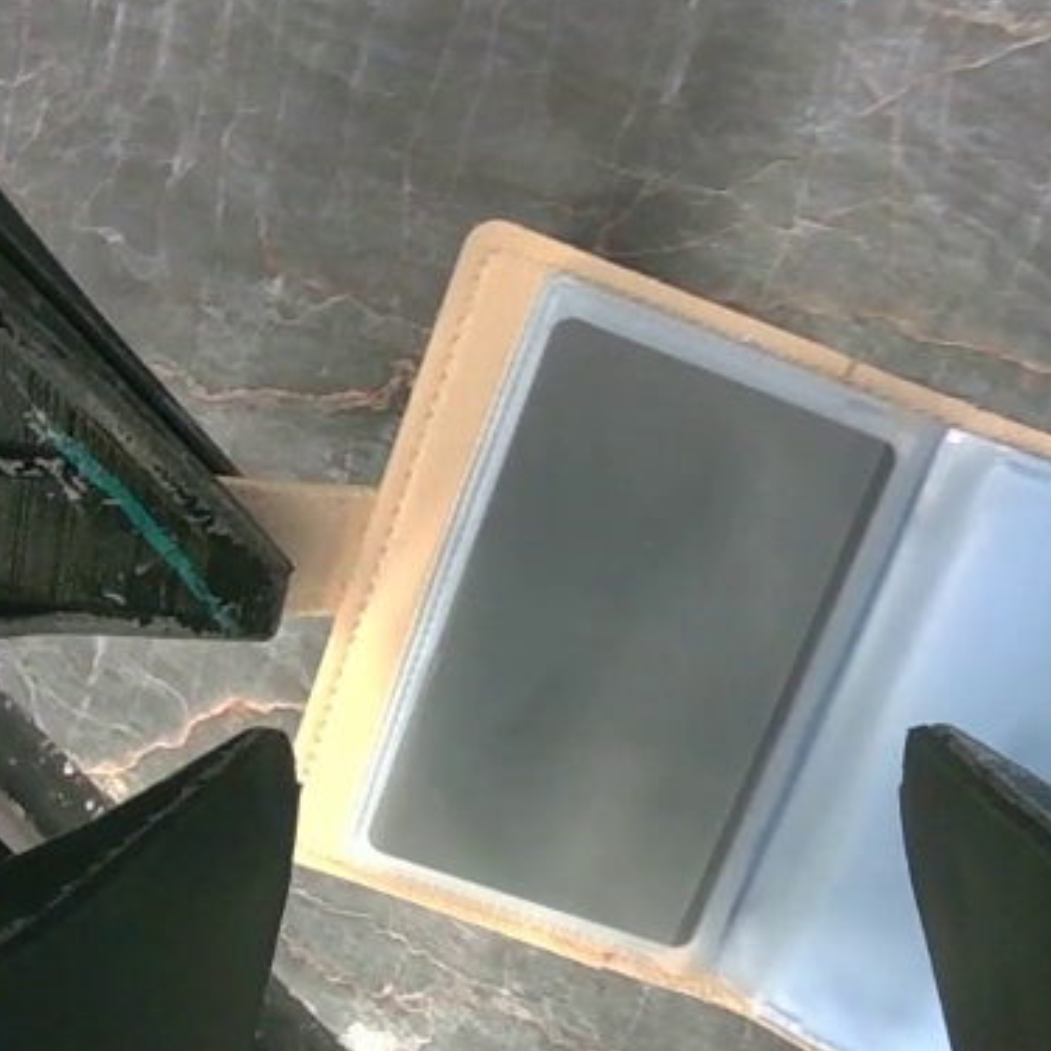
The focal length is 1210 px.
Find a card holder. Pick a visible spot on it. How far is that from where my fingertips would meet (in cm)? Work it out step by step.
Where the fingertips would meet: pixel (598, 752), depth ≈ 14.9 cm
Card holder: pixel (724, 559), depth ≈ 18.3 cm
Forward = object depth − fingertip depth = 18.3 − 14.9 = 3.4 cm
Right of the fingertips ≈ 1.9 cm
Down from the fingertips ≈ -2.5 cm
Total distance = √(forward² + right² + down²) = √(3.4² + 1.9² + (-2.5)²) = 4.6 cm
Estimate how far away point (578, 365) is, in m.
0.177
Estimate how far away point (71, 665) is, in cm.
25.6
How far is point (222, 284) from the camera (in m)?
0.237
